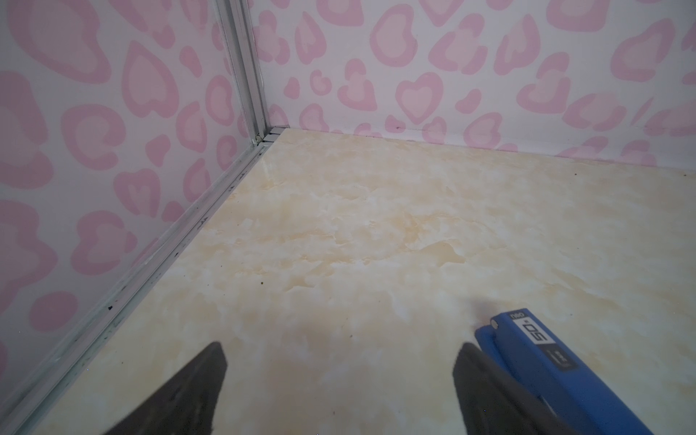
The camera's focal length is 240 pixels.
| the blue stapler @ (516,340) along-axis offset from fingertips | 4.8 centimetres |
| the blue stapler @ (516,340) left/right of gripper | right |
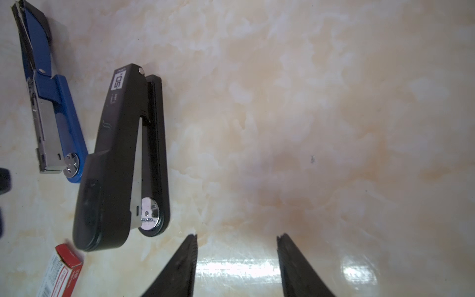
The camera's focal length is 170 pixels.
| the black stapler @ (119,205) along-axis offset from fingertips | 3.0 centimetres |
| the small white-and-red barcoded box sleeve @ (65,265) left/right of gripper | left |
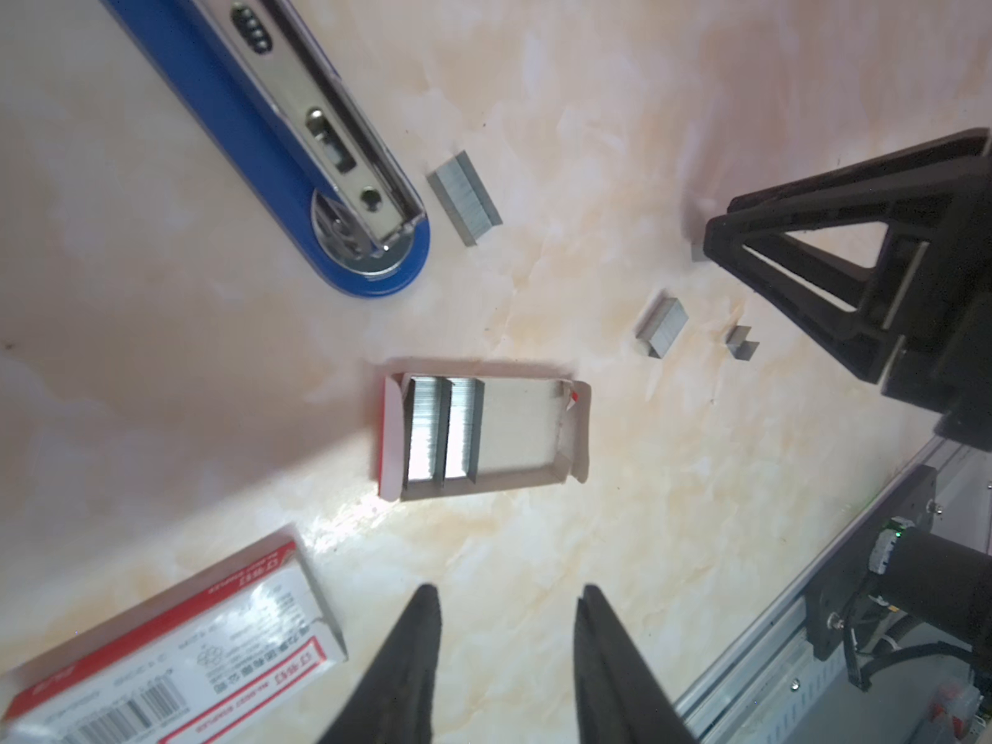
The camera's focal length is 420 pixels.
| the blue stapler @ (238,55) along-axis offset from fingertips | 4.3 centimetres |
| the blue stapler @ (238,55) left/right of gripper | left |
